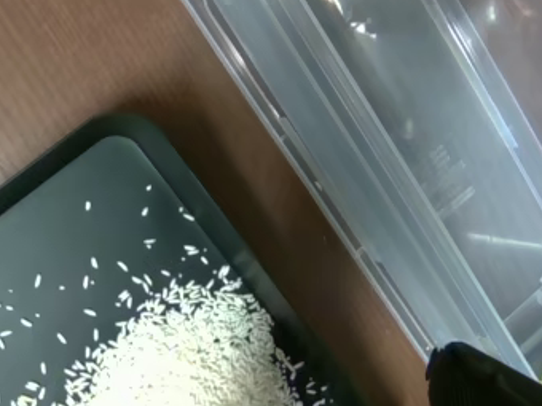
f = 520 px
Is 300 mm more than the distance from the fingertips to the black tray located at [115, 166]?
yes
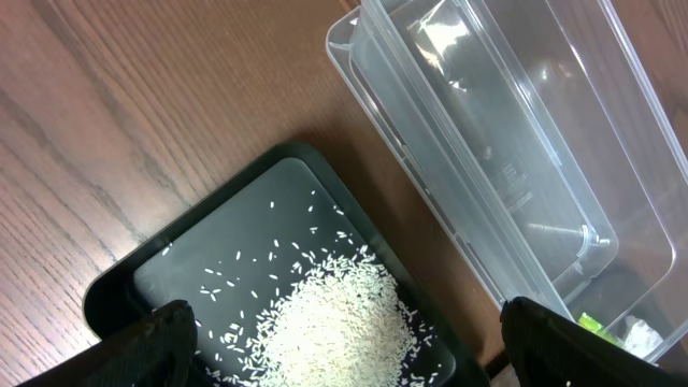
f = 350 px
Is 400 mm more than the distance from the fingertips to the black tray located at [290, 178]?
yes
